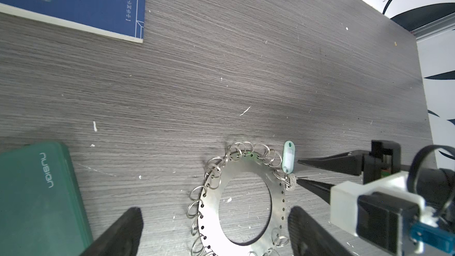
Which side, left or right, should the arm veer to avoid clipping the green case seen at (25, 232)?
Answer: Right.
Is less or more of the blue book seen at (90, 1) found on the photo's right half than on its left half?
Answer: Less.
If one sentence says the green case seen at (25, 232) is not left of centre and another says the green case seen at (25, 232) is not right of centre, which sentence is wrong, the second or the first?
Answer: The first.
